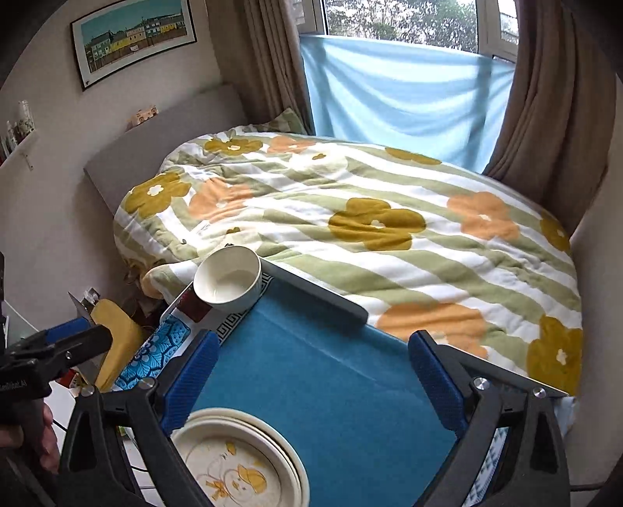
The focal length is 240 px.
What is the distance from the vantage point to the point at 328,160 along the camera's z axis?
0.938 metres

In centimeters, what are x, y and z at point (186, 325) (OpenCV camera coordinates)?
(-21.3, 10.1, 35.5)

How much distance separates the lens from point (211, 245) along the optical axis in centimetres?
72.6

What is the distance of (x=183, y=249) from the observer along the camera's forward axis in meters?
0.720

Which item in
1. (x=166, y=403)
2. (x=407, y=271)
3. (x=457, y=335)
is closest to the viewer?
(x=166, y=403)

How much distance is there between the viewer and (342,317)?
337 mm

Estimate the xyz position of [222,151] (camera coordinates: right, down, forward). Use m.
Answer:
(-0.442, -0.560, 1.020)

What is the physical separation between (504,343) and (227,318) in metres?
0.623

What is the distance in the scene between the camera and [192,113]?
1.049m

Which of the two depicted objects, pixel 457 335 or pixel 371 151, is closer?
pixel 457 335

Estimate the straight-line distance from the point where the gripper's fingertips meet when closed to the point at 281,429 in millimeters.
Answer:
209

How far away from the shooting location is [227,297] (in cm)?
38.4

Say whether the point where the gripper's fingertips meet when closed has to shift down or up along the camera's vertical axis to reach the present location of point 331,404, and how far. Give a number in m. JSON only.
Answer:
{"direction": "down", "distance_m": 0.137}

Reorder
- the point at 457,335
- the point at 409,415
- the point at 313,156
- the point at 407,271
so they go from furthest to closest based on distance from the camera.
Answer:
the point at 313,156 → the point at 407,271 → the point at 457,335 → the point at 409,415

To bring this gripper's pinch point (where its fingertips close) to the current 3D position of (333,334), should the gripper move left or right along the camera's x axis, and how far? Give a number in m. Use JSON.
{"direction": "right", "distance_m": 0.028}

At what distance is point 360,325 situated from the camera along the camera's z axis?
32.6cm

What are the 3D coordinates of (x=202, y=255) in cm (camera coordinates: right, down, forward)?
(-34.7, -3.4, 69.9)

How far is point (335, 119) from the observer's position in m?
1.303

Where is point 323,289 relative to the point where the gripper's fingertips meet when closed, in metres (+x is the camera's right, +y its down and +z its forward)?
(0.015, -0.003, 0.208)

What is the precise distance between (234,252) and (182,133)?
1.149m

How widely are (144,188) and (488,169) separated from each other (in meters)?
1.601

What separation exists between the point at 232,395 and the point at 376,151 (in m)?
1.039

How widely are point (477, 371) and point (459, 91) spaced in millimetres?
1254

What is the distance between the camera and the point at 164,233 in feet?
2.421

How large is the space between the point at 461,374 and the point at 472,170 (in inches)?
55.37

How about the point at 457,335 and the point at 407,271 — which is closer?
the point at 457,335

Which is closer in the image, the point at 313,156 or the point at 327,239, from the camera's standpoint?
the point at 327,239
